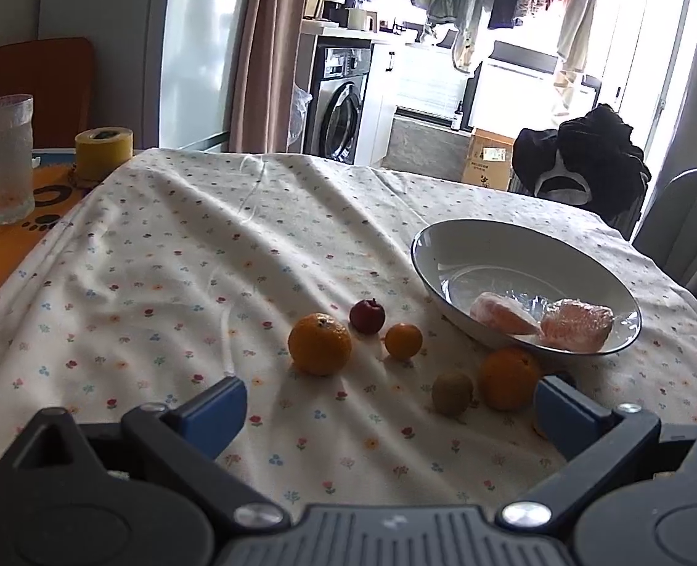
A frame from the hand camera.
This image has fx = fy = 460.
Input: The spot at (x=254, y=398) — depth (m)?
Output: 0.260 metres
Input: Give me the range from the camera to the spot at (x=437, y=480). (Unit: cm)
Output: 22.7 centimetres
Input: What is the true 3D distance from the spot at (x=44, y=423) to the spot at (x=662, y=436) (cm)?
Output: 13.2 centimetres
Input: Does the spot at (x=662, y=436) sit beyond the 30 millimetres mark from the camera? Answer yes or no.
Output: Yes
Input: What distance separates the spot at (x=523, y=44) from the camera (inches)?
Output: 93.5 inches
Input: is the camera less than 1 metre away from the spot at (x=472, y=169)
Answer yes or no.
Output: No
